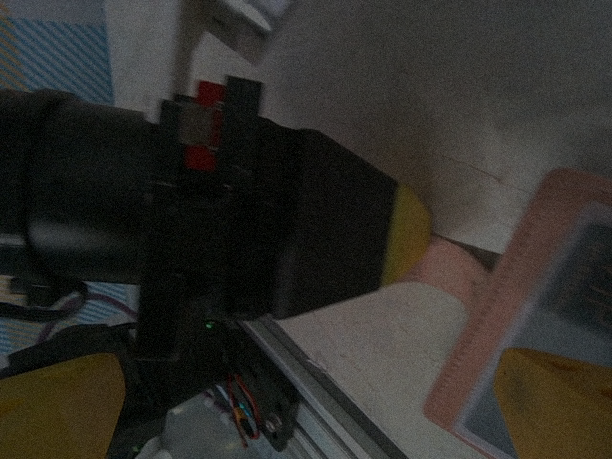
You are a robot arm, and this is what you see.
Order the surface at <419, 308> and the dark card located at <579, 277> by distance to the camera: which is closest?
the dark card located at <579, 277>
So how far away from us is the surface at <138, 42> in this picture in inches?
approx. 13.2 inches
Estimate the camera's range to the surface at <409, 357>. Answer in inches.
approx. 7.0 inches
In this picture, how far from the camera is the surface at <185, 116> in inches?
approx. 3.3 inches
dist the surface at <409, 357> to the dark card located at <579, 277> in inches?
approx. 3.5 inches
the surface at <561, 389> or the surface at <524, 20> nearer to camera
the surface at <561, 389>
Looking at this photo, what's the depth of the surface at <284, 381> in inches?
approx. 10.7 inches
